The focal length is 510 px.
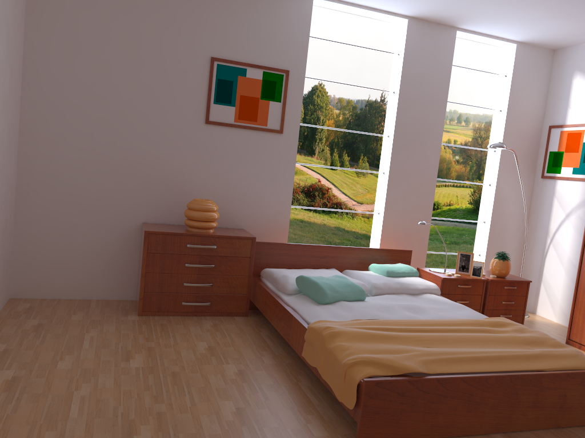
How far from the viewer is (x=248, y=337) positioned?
342 cm

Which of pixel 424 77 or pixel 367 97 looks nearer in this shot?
pixel 424 77

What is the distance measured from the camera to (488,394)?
7.85ft

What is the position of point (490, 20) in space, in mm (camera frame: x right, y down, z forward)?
(1689, -1694, 4323)

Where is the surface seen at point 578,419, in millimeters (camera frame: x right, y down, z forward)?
(1469, 1032, 2603)

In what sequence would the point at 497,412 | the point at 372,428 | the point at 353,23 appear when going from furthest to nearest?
the point at 353,23, the point at 497,412, the point at 372,428

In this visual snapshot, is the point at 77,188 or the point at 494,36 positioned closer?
the point at 77,188

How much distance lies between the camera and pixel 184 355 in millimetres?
2999

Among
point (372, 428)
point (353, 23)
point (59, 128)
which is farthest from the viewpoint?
point (353, 23)

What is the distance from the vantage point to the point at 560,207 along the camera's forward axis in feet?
15.7

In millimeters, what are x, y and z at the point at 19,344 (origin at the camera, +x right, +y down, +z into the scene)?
(-1562, 717, 2895)

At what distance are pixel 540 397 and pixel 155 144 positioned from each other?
3044mm

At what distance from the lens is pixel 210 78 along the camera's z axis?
13.0ft

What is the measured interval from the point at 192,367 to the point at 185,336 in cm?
51

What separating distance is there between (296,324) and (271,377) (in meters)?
0.35

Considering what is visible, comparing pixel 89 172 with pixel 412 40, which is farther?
pixel 412 40

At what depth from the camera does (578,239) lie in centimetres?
458

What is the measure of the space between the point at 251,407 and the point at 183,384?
41 centimetres

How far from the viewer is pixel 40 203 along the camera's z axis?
12.1 feet

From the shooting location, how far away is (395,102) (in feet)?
14.9

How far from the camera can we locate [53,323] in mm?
3286

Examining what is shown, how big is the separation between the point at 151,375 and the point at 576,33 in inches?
173

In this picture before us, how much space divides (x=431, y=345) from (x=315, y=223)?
4072mm
